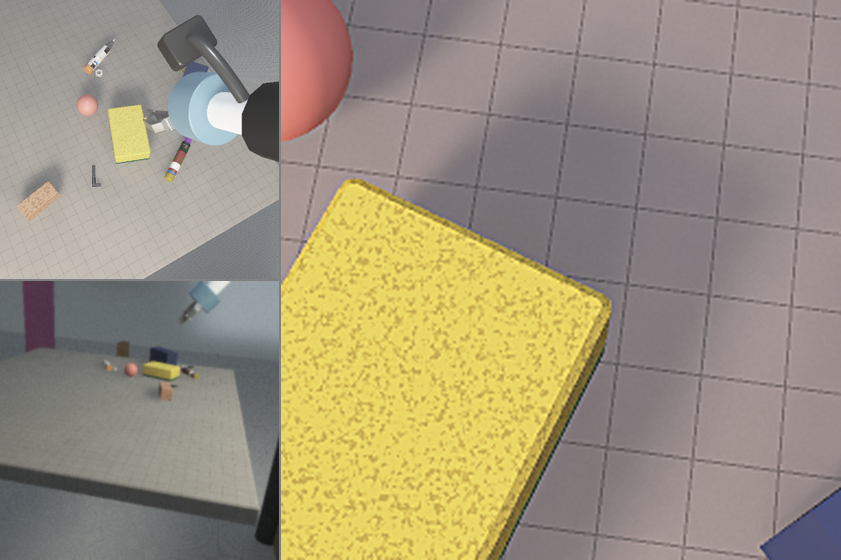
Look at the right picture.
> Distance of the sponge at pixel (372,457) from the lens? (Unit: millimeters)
Approximately 254 mm.
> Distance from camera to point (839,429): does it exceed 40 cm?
No.
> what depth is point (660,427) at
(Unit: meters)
Roughly 0.292 m.
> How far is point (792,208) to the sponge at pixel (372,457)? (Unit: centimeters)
About 11.8 cm apart.
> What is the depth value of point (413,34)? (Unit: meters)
About 0.321 m.
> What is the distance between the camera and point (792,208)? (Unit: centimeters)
The depth is 30.8 cm.
